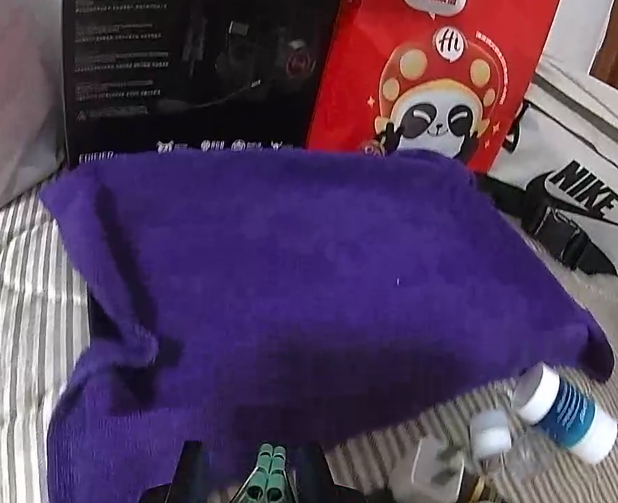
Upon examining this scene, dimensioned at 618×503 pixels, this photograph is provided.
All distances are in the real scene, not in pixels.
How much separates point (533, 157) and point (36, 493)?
0.539m

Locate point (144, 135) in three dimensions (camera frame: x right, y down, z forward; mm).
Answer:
(-127, -98, 314)

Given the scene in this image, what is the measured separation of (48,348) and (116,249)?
67mm

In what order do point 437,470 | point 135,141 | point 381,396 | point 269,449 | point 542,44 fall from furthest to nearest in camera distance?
point 542,44, point 135,141, point 381,396, point 437,470, point 269,449

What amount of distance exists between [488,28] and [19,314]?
0.447m

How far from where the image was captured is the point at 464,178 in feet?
1.261

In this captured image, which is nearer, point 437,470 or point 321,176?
point 437,470

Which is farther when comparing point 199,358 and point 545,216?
point 545,216

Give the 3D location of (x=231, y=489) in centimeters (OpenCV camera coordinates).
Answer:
(-3.2, 10.0, 15.6)

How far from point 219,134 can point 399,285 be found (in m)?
0.191

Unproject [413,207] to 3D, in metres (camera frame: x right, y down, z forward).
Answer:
(0.095, -0.042, 0.375)

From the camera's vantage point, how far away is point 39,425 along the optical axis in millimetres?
154

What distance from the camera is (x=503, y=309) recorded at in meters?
0.302

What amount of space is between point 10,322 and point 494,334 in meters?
0.312

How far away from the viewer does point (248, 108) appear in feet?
1.106

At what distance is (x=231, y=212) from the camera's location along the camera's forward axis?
30.0cm

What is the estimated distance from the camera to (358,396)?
175 mm

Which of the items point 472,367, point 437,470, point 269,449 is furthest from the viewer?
point 472,367

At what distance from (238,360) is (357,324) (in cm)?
7.8

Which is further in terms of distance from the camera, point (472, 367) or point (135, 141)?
point (135, 141)

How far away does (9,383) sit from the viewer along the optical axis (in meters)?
0.165

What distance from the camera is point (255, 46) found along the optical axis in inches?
11.96

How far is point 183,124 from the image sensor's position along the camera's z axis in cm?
32.2
